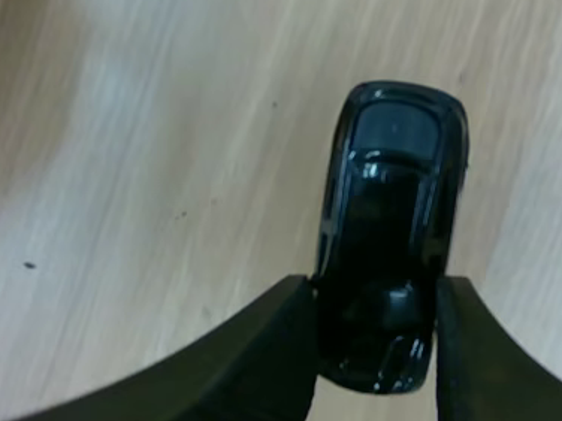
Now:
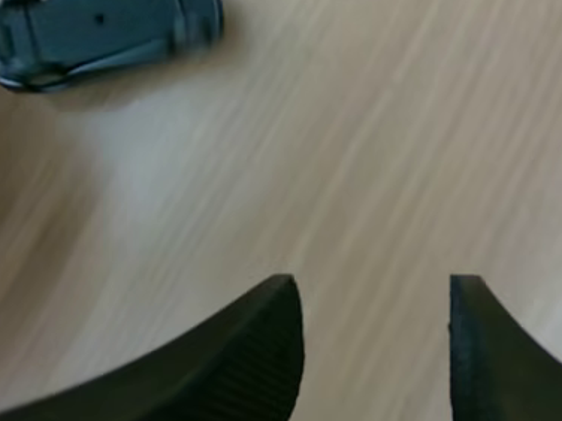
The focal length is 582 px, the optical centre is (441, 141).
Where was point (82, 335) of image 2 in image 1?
[89, 63]
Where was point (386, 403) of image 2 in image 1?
[441, 85]
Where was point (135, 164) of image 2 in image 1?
out of view
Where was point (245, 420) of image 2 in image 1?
on the gripper
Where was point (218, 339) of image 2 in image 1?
on the gripper
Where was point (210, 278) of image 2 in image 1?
out of view
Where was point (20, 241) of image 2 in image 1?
out of view
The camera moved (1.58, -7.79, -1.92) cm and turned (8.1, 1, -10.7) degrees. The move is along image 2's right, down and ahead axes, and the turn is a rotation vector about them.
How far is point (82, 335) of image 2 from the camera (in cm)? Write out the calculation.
Match in image 1: (89, 63)
Lens distortion: small
Corrected for the turn = (89, 63) rotated by (-8.1, -1, 10.7) degrees = (94, 81)
Shift in y = 81 − 335 = -254 px
Pixels from centre = 81 − 141 = -60 px
Depth = (focal length × move down − pixels from centre × move ahead) ÷ shift = (582 × (-7.79) − (-60) × (-1.92)) ÷ (-254) = (-4533.78 − 115.2) ÷ (-254) = -4648.98 ÷ (-254) = 18.3 cm
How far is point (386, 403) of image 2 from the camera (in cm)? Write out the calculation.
Match in image 1: (441, 85)
Lens distortion: small
Corrected for the turn = (441, 85) rotated by (-8.1, -1, 10.7) degrees = (434, 167)
Shift in y = 167 − 403 = -236 px
Pixels from centre = 167 − 141 = 26 px
Depth = (focal length × move down − pixels from centre × move ahead) ÷ shift = (582 × (-7.79) − 26 × (-1.92)) ÷ (-236) = (-4533.78 − (-49.92)) ÷ (-236) = -4483.86 ÷ (-236) = 19.0 cm
